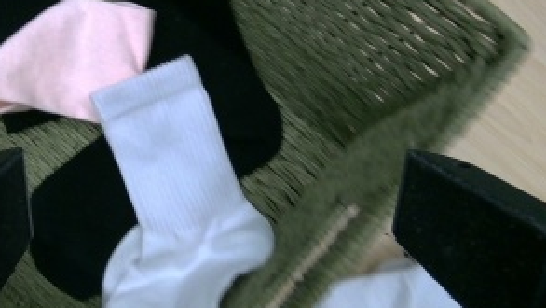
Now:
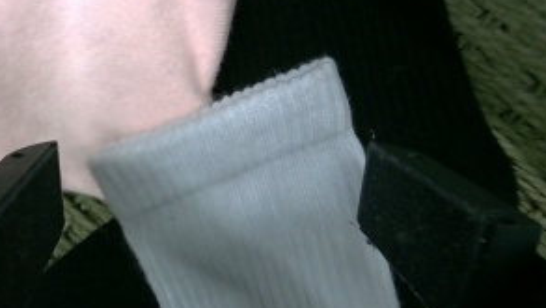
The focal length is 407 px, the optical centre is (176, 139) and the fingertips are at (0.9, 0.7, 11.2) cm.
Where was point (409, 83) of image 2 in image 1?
[228, 70]
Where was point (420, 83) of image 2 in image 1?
[233, 70]
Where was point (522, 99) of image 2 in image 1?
[280, 79]
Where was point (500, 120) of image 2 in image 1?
[271, 87]
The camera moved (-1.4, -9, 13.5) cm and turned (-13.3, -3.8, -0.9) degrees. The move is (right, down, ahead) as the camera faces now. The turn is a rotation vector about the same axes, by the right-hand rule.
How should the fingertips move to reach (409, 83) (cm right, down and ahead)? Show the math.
Same point in image 1: (228, 70)
Lens distortion: small
Without the rotation = (228, 70) rotated by (13.3, 3.8, 0.9) degrees = (262, -33)
Disparity in x = 262 - 409 = -147 px
Pixels from centre = 262 - 176 = 86 px
Depth = (focal length · move right - pixels from centre · move ahead) / disparity = (407 · (-1.4) - 86 · 13.5) / (-147) = (-569.8 - 1161) / (-147) = -1730.8 / (-147) = 11.8 cm
Right of the camera = (x - centre x) · depth / focal length = (409 - 176) · 11.8 / 407 = 6.8 cm
Down from the camera = (y - centre y) · depth / focal length = (83 - 139) · 11.8 / 407 = -1.6 cm
From the fingertips = (right, down, depth) - fingertips = (6.8, -1.6, 11.8) - (0.9, 0.7, 11.2) = (5.9, -2.3, 0.6) cm
Between the fingers? no
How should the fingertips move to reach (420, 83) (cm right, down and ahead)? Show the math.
Same point in image 1: (233, 70)
Lens distortion: small
Without the rotation = (233, 70) rotated by (13.3, 3.8, 0.9) degrees = (268, -33)
Disparity in x = 268 - 420 = -152 px
Pixels from centre = 268 - 176 = 92 px
Depth = (focal length · move right - pixels from centre · move ahead) / disparity = (407 · (-1.4) - 92 · 13.5) / (-152) = (-569.8 - 1242) / (-152) = -1811.8 / (-152) = 11.9 cm
Right of the camera = (x - centre x) · depth / focal length = (420 - 176) · 11.9 / 407 = 7.1 cm
Down from the camera = (y - centre y) · depth / focal length = (83 - 139) · 11.9 / 407 = -1.6 cm
From the fingertips = (right, down, depth) - fingertips = (7.1, -1.6, 11.9) - (0.9, 0.7, 11.2) = (6.2, -2.3, 0.7) cm
Between the fingers? no
